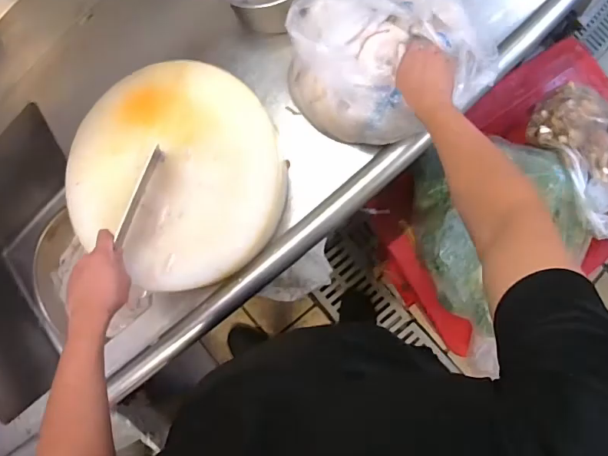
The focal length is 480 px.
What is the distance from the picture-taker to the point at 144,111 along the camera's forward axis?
708 mm

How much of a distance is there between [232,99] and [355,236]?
833 millimetres

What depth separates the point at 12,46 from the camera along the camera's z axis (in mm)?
778

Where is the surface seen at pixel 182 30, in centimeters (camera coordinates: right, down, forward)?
(-26.5, -42.5, 94.3)

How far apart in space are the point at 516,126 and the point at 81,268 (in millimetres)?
913

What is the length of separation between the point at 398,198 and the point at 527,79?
1.282 ft

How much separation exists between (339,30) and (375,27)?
76mm

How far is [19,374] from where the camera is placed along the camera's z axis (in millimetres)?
1194

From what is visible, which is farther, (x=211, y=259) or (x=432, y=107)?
(x=211, y=259)

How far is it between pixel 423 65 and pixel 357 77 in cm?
10.0

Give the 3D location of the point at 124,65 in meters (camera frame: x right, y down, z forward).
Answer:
(-0.394, -0.347, 0.938)

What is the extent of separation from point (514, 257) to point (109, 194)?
0.577 metres

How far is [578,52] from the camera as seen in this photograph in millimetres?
860

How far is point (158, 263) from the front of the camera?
700 mm

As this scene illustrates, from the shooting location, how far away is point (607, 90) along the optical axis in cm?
92.6

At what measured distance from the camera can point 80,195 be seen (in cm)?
70.4

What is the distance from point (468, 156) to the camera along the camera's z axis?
52.4 centimetres

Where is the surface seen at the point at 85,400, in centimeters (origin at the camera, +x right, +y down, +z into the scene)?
(-24.2, 20.1, 47.0)

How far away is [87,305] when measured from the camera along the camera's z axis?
550 millimetres
